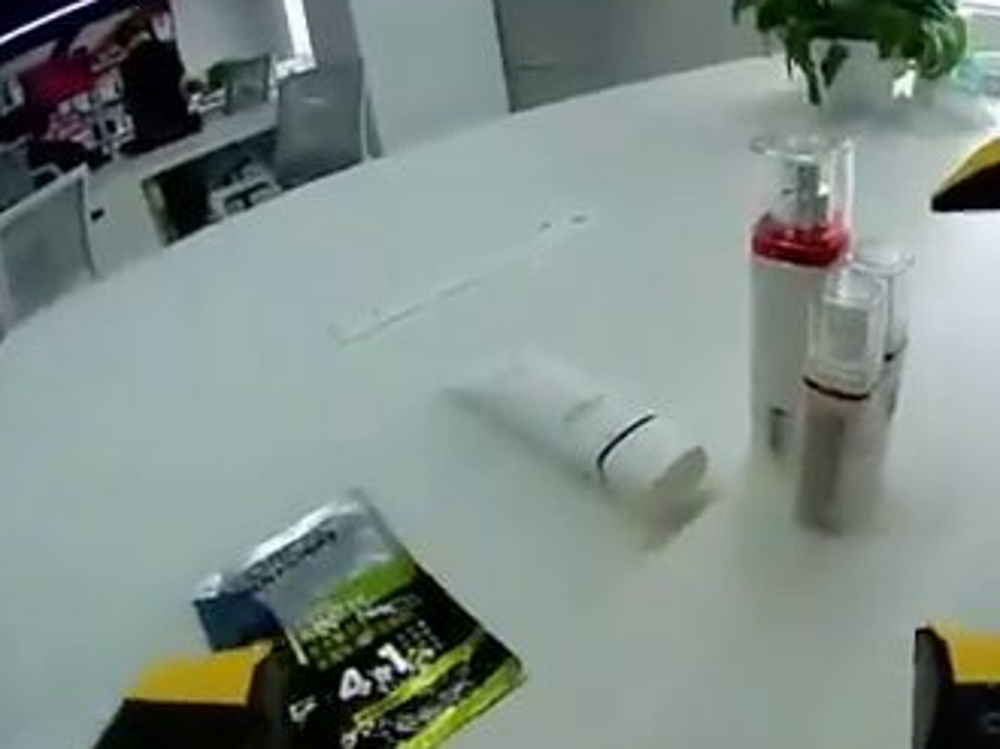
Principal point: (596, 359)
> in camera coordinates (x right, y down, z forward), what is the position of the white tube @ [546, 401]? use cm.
(-2.4, 2.9, 35.7)
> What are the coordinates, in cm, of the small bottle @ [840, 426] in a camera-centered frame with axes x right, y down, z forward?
(10.0, 3.1, 24.0)
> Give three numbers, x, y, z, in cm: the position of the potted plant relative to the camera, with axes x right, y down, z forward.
(39.9, -50.0, 80.2)
